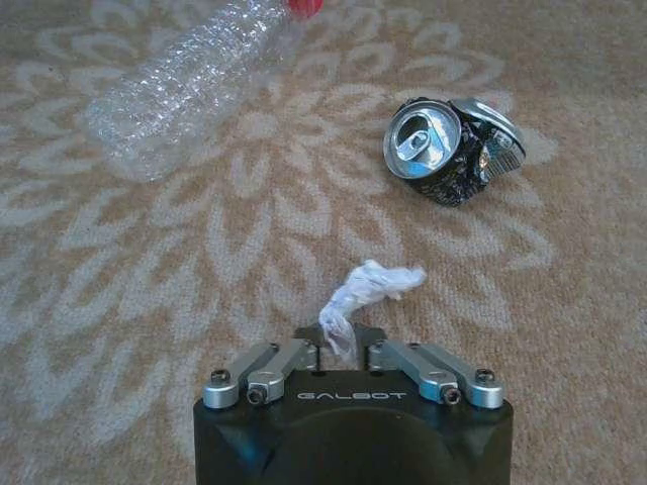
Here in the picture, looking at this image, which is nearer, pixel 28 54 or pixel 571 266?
pixel 571 266

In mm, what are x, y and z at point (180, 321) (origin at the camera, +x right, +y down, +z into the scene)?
(-81, 45, 231)

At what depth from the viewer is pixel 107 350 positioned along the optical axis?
0.222m

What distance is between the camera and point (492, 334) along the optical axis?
233 millimetres

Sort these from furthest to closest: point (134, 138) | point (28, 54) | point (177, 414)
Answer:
point (28, 54) > point (134, 138) > point (177, 414)

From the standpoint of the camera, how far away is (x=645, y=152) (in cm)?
30.6

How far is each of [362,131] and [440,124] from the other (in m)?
0.067

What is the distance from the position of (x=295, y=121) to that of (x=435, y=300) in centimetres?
17.3

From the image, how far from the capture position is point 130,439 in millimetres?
201

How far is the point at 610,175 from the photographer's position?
294mm

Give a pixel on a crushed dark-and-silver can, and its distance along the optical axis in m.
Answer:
(454,151), 0.251 m

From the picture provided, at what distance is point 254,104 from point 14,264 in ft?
0.657

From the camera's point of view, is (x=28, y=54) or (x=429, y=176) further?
(x=28, y=54)

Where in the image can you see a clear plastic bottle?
[193,76]

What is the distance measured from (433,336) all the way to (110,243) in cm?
21.0

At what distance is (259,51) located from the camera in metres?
0.335

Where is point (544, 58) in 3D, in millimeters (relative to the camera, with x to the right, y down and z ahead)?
(206, -171, 357)

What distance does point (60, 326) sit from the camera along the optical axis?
228mm

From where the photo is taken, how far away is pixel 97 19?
36.6cm
